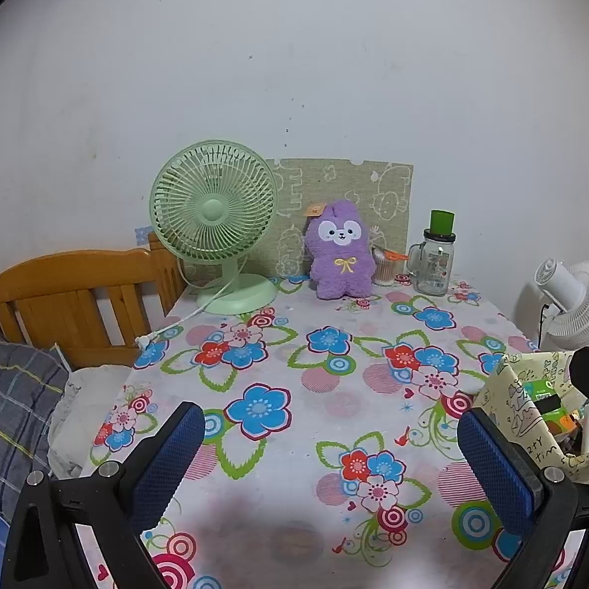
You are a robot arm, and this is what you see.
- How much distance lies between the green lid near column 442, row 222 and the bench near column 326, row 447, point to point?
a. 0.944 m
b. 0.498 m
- b.
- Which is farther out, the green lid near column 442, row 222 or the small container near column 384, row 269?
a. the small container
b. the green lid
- a.
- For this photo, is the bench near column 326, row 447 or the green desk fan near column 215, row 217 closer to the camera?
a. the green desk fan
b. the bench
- b.
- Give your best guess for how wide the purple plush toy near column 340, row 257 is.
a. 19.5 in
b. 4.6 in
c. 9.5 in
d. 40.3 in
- b.
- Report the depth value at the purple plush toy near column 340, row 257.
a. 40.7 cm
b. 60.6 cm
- b.
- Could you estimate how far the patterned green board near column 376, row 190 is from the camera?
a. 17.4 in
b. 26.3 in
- b.
